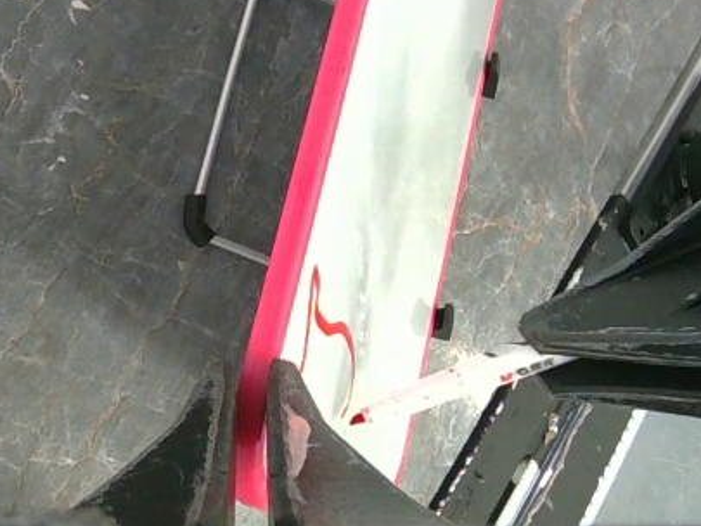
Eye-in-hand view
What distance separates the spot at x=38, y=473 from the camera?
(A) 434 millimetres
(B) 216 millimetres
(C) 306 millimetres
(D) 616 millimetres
(C)

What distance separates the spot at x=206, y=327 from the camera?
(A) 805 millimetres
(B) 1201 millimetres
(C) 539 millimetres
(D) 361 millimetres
(D)

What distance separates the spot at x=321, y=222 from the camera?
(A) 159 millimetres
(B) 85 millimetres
(A)

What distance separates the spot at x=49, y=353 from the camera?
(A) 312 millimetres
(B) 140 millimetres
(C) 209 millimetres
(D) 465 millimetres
(A)

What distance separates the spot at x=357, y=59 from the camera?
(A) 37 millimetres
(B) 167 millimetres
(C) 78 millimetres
(B)

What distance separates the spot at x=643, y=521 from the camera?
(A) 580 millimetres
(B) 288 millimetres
(A)

